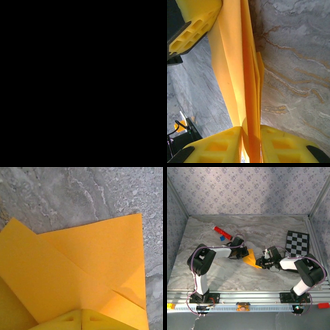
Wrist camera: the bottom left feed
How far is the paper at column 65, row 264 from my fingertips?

approx 3.2cm

